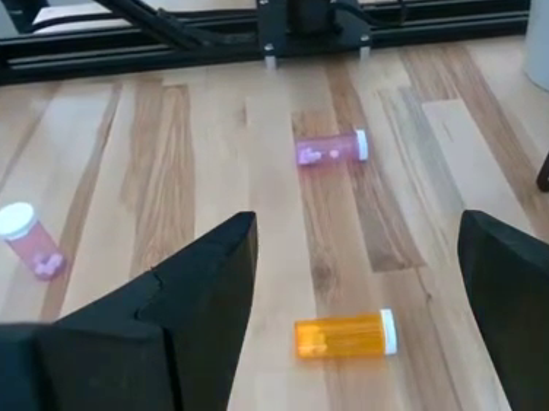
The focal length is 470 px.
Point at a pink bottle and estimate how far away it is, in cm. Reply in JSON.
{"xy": [333, 150], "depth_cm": 41.5}
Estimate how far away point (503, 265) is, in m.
0.084
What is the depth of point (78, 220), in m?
0.383
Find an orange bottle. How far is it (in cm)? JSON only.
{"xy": [346, 335], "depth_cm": 29.0}
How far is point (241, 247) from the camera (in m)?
0.087
